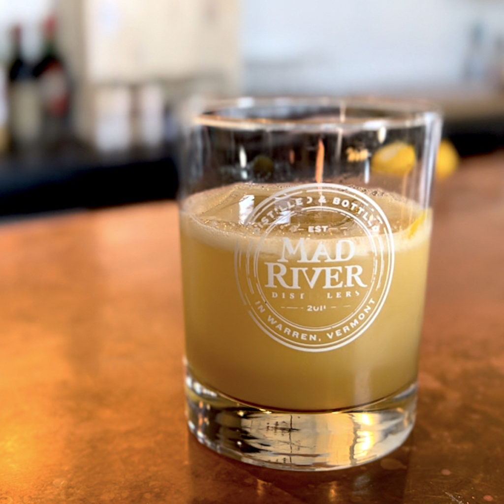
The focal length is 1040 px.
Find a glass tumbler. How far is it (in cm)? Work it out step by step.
Pixel: (306, 276)
Edges: (293, 468), (316, 98)
Apparent span = √((316 − 293)² + (468 − 98)²) = 371 px
Real span ≈ 11.1 cm
Distance from the camera = focal length × real span / apparent span = 1040 × 11.1 / 371 = 31.1 cm
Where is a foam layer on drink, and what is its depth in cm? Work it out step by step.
Pixel: (241, 201)
Edges: (181, 215), (431, 225)
Apparent span = √((431 − 181)² + (225 − 215)²) = 250 px
Real span ≈ 7.4 cm
Distance from the camera = focal length × real span / apparent span = 1040 × 7.4 / 250 = 30.8 cm
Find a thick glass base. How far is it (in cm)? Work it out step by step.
Pixel: (299, 431)
Edges: (190, 427), (407, 435)
Apparent span = √((407 − 190)² + (435 − 427)²) = 217 px
Real span ≈ 6.6 cm
Distance from the camera = focal length × real span / apparent span = 1040 × 6.6 / 217 = 31.6 cm
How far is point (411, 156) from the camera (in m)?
0.32
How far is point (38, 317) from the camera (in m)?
0.44
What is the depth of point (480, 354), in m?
0.40
